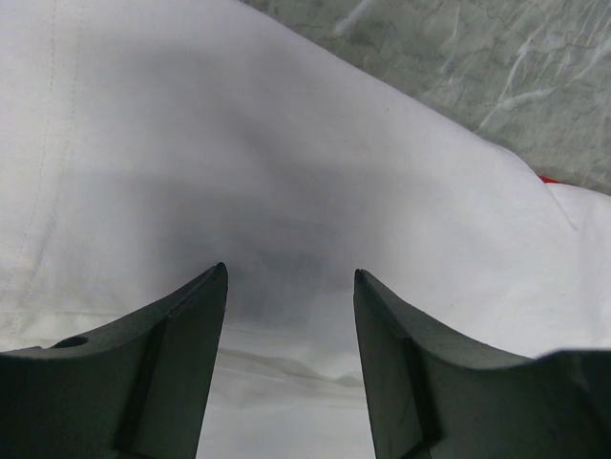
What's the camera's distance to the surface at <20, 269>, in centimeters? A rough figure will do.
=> about 13cm
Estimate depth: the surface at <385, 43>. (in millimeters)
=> about 141mm
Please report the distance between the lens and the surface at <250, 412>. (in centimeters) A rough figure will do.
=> about 19cm
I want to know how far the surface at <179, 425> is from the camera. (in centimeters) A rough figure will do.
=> about 10cm
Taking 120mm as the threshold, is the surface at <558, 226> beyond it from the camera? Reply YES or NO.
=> YES
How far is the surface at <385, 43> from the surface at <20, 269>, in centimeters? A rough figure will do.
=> about 16cm
